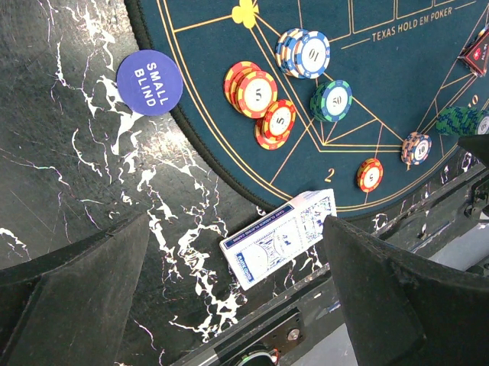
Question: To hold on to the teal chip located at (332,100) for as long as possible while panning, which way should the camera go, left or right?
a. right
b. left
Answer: a. right

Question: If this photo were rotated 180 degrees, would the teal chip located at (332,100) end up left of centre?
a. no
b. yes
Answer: b. yes

